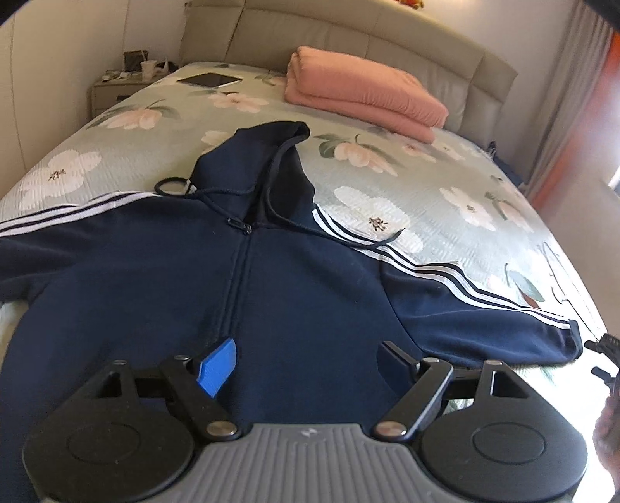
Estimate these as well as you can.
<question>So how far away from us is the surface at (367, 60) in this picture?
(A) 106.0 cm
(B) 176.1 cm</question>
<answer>A</answer>
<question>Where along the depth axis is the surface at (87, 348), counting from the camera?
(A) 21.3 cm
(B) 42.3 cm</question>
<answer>A</answer>
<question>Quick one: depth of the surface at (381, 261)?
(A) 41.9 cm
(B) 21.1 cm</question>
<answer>A</answer>
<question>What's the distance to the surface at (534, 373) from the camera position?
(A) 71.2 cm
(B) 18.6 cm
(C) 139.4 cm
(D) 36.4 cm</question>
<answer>D</answer>
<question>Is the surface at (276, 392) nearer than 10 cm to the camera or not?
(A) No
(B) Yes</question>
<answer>A</answer>
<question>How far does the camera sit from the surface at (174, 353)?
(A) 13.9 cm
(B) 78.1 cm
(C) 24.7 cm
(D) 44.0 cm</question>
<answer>C</answer>
